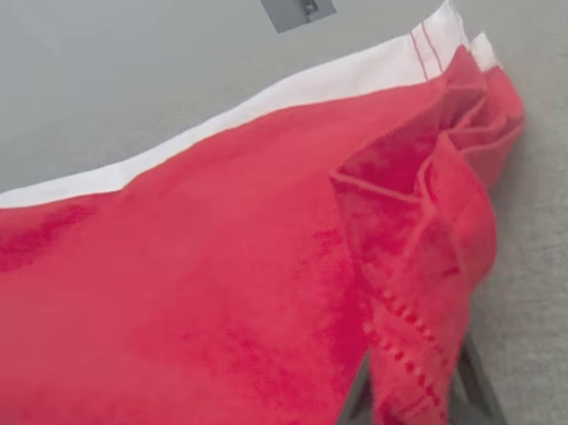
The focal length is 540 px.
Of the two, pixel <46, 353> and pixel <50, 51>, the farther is pixel <50, 51>.
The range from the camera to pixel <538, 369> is 95 mm.
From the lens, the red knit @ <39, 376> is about 144 mm away.
